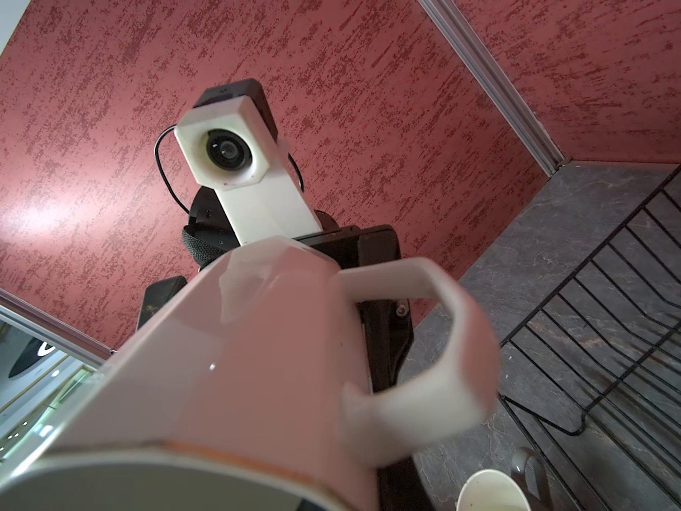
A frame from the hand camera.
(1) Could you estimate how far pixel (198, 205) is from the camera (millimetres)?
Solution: Approximately 237 mm.
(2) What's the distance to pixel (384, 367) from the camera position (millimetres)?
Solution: I'd estimate 101 mm.
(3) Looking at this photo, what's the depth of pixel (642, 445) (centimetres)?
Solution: Looks like 28.0 cm.
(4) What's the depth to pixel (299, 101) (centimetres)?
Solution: It's roughly 59.4 cm from the lens.
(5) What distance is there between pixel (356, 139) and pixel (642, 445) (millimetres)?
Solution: 611 mm
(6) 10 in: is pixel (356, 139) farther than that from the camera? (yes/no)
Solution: yes
